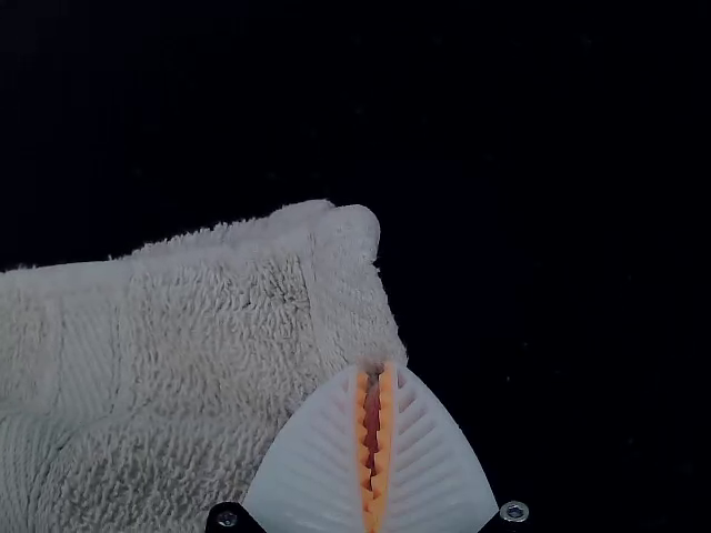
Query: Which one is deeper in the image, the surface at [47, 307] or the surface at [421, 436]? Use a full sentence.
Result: Of the surface at [421, 436] and the surface at [47, 307], the one with the larger depth is the surface at [47, 307].
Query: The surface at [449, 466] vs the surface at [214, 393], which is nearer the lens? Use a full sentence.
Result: For the surface at [449, 466] versus the surface at [214, 393], closer to the camera is the surface at [449, 466].
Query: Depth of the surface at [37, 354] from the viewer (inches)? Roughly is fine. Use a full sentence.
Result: The range from the camera to the surface at [37, 354] is 5 inches.
